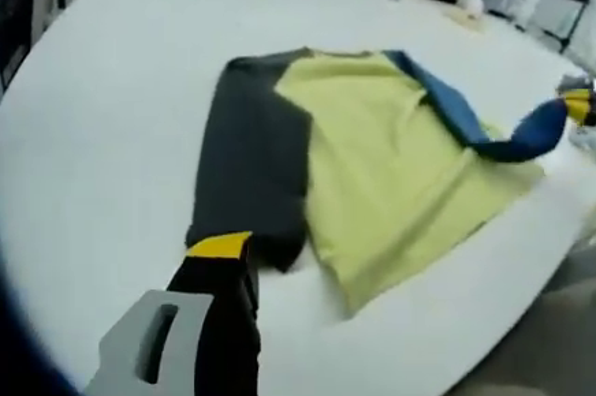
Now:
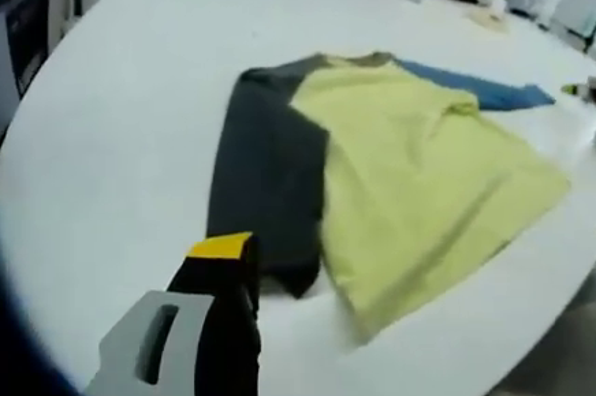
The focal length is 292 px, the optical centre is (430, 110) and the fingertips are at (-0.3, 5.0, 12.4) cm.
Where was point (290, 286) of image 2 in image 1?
[276, 262]
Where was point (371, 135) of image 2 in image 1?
[352, 121]
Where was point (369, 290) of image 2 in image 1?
[352, 264]
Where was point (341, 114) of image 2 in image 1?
[323, 100]
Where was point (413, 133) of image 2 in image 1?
[391, 120]
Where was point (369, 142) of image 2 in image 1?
[350, 127]
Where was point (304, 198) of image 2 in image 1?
[288, 178]
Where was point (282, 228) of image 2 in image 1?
[267, 206]
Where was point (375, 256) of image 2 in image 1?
[357, 231]
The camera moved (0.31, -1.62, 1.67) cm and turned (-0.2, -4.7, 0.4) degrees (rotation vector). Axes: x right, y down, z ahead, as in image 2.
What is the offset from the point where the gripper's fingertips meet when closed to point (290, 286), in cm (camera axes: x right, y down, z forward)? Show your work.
Match in image 1: (276, 262)
Lens distortion: too large to triangulate
Depth by eye ≈ 16.5 cm
Right of the camera ≈ -10.2 cm
Down from the camera ≈ 12.8 cm
From the fingertips = (right, down, depth) − fingertips = (-10.2, 12.8, 16.5) − (-0.3, 5.0, 12.4) = (-9.9, 7.8, 4.1) cm
Between the fingers? no
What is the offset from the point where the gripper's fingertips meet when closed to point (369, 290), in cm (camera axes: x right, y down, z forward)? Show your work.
Match in image 1: (352, 264)
Lens distortion: too large to triangulate
Depth by eye ≈ 18.6 cm
Right of the camera ≈ -4.6 cm
Down from the camera ≈ 13.6 cm
From the fingertips = (right, down, depth) − fingertips = (-4.6, 13.6, 18.6) − (-0.3, 5.0, 12.4) = (-4.3, 8.6, 6.2) cm
Between the fingers? no
